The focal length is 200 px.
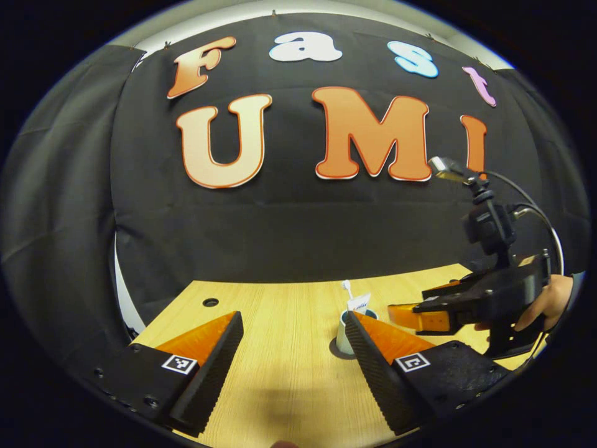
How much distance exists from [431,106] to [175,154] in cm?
97.2

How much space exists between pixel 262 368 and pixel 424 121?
0.97 meters

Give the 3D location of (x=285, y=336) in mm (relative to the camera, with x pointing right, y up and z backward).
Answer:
(-32, -340, -453)

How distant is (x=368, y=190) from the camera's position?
1.988 ft

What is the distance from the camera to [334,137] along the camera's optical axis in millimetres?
548

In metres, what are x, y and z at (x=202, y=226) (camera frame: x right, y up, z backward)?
(-0.339, -0.010, -0.645)

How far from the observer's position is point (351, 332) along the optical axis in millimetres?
132

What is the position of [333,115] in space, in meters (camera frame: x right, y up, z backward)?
(0.110, 0.382, -0.526)

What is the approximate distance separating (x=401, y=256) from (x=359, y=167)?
0.41m

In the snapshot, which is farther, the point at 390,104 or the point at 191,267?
the point at 191,267

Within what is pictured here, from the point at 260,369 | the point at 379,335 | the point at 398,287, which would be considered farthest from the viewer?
the point at 398,287

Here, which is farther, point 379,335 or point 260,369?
point 260,369

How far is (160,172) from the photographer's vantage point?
59.1cm

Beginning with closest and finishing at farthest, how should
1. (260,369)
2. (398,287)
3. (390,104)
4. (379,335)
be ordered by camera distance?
(379,335)
(260,369)
(390,104)
(398,287)

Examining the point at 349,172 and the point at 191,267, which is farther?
the point at 191,267

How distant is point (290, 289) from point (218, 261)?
29.0cm

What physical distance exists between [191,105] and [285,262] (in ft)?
2.44

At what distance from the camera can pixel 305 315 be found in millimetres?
542

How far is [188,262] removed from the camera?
69.0 cm

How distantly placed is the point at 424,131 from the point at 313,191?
48.2cm

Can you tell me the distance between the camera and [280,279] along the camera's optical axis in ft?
2.32

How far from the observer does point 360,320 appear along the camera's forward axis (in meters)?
0.13

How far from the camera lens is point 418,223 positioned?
0.65 meters
